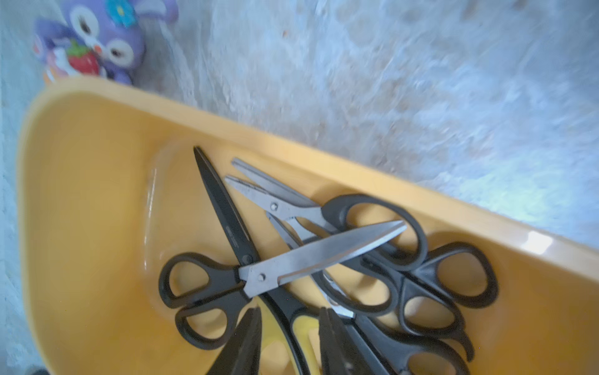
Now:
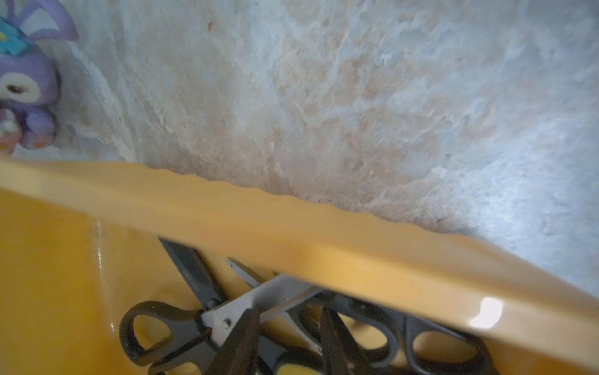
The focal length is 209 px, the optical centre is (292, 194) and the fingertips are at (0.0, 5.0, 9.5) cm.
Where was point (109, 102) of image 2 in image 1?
[184, 77]
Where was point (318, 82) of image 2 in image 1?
[363, 92]
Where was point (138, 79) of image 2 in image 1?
[214, 63]
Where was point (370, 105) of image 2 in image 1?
[400, 116]
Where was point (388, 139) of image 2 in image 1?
[410, 145]
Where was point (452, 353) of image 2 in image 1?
[435, 320]
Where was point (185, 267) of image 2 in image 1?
[227, 223]
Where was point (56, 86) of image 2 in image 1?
[142, 56]
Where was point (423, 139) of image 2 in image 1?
[436, 149]
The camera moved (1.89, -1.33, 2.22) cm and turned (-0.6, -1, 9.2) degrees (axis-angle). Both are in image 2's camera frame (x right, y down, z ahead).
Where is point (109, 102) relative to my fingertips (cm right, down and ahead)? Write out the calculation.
In image 1: (184, 77)
Lens distortion: small
Corrected for the turn = (184, 77) rotated by (0.6, 1, -9.2) degrees = (171, 94)
Parallax in x = 171 - 109 = 62 px
Pixels from centre = 171 - 292 = -121 px
Depth = (focal length * move right - pixels from centre * move ahead) / parallax = (209 * 1.89 - (-121) * 2.22) / 62 = (395.01 - (-268.62)) / 62 = 663.63 / 62 = 10.7 cm
Right of the camera ~ -9.4 cm
Down from the camera ~ -4.4 cm
Offset = (right, down, depth) - fingertips = (-9.4, -4.4, 10.7) - (0.0, 5.0, 9.5) = (-9.4, -9.4, 1.2) cm
Would closing now pinch that exact spot? no
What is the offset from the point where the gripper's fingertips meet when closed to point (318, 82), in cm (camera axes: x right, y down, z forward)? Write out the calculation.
In image 1: (363, 92)
Lens distortion: small
Corrected for the turn = (363, 92) rotated by (0.6, 1, -9.2) degrees = (350, 78)
Parallax in x = 350 - 318 = 32 px
Pixels from centre = 350 - 292 = 58 px
Depth = (focal length * move right - pixels from centre * move ahead) / parallax = (209 * 1.89 - 58 * 2.22) / 32 = (395.01 - 128.76) / 32 = 266.25 / 32 = 8.3 cm
Right of the camera ~ 1.0 cm
Down from the camera ~ -4.1 cm
Offset = (right, down, depth) - fingertips = (1.0, -4.1, 8.3) - (0.0, 5.0, 9.5) = (1.0, -9.1, -1.2) cm
Would closing now pinch that exact spot? no
